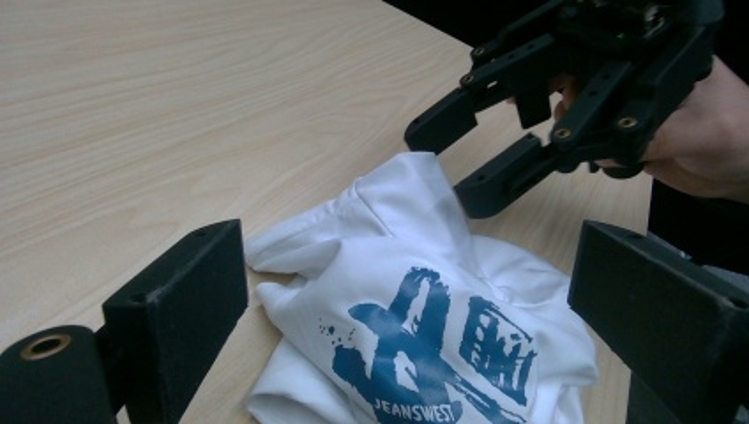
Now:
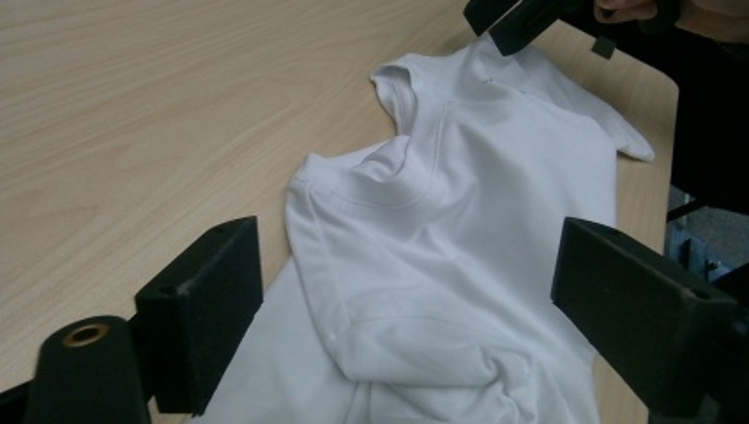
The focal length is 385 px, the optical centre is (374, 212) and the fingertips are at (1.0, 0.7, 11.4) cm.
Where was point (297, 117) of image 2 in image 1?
[332, 160]
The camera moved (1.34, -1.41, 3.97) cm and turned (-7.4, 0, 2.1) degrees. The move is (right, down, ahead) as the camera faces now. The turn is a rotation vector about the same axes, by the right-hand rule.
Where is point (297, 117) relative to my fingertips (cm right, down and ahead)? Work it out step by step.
Match in image 1: (332, 160)
Lens distortion: small
Corrected for the turn = (332, 160) rotated by (7.4, 0, -2.1) degrees = (328, 110)
Disparity in x = 328 - 297 = 31 px
Pixels from centre = 328 - 374 = -46 px
Depth = (focal length * move right - pixels from centre * move ahead) / disparity = (385 * 1.34 - (-46) * 3.97) / 31 = (515.9 - (-182.62)) / 31 = 698.52 / 31 = 22.5 cm
Right of the camera = (x - centre x) * depth / focal length = (297 - 374) * 22.5 / 385 = -4.5 cm
Down from the camera = (y - centre y) * depth / focal length = (117 - 212) * 22.5 / 385 = -5.6 cm
Offset = (right, down, depth) - fingertips = (-4.5, -5.6, 22.5) - (1.0, 0.7, 11.4) = (-5.5, -6.3, 11.1) cm
Would closing now pinch that exact spot? no
